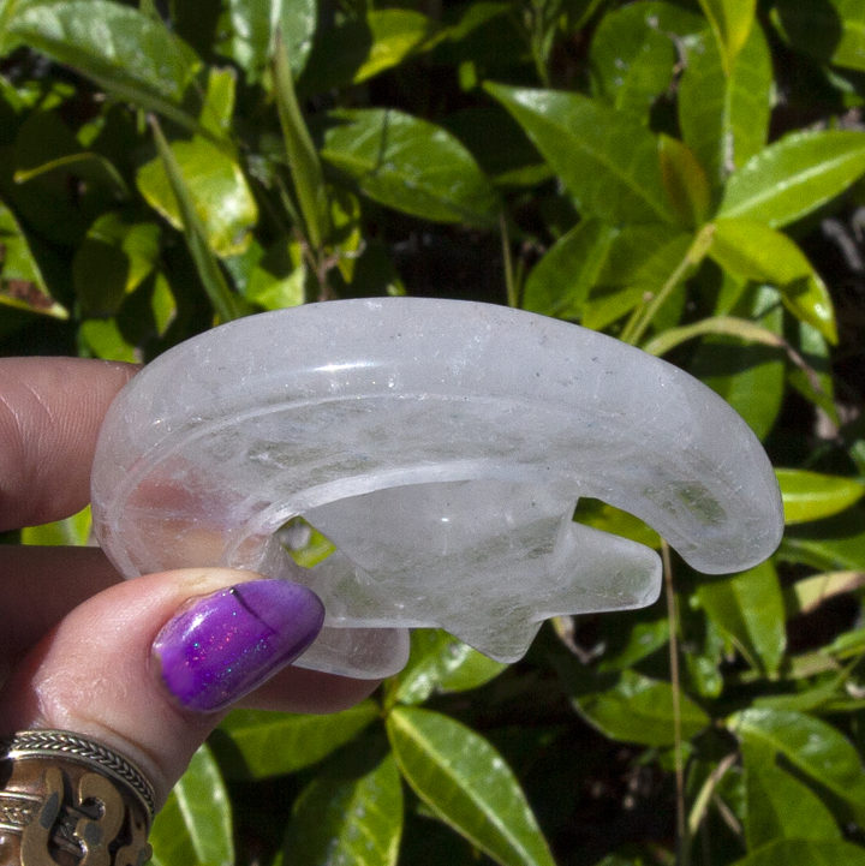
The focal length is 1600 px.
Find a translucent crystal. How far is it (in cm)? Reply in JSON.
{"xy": [429, 471], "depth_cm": 16.1}
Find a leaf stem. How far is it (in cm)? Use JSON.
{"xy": [668, 286], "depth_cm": 22.0}
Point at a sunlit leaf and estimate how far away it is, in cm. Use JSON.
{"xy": [592, 154], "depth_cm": 22.8}
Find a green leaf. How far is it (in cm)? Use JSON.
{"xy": [299, 151], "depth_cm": 21.6}
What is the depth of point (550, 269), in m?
0.23
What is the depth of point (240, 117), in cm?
23.9
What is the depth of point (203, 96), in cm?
22.9
